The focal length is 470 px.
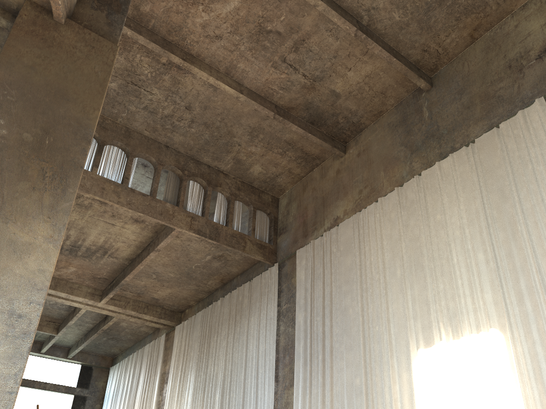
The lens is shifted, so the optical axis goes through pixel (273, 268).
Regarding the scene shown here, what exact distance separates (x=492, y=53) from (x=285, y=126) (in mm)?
5690

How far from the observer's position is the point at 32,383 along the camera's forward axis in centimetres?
2515

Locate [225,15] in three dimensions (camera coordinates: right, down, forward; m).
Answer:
(-1.10, -5.88, 10.89)

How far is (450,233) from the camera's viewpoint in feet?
32.5

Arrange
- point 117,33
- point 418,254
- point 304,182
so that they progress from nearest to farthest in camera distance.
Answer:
point 117,33 < point 418,254 < point 304,182

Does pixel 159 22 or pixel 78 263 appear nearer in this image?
pixel 159 22

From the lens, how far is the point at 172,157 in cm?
1475

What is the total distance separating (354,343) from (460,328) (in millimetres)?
2871

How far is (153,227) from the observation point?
589 inches

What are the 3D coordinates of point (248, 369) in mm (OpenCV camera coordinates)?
(-784, 3232, 14819)

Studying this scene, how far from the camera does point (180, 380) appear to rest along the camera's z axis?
1875 cm

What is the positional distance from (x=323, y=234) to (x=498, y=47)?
20.5ft

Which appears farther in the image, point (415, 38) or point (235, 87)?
point (235, 87)

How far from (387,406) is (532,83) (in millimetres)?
7280

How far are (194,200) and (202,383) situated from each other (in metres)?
6.68

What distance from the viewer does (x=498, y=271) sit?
28.4 feet

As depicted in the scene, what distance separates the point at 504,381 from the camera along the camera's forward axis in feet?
26.1

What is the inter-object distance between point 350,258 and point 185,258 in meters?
6.76

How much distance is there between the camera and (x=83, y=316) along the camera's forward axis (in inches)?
867

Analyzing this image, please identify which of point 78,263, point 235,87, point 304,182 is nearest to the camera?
point 235,87

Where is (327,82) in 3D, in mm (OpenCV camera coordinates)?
(1453, -4925, 12460)

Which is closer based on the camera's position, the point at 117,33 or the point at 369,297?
the point at 117,33

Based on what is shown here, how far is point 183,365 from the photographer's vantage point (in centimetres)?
1905
